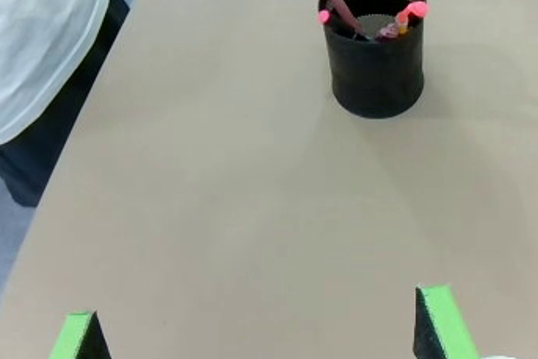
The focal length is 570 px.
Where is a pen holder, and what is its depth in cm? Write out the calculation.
Pixel: (377, 74)
Opposite edges: (326, 39), (422, 43)
Size in pixels = √((422 − 326)² + (43 − 39)²) = 96 px
Physical size ≈ 7.4 cm
Depth = focal length × physical size / size in pixels = 570 × 7.4 / 96 = 43.9 cm
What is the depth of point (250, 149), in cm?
49.4
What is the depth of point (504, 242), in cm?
40.3
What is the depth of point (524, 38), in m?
0.487
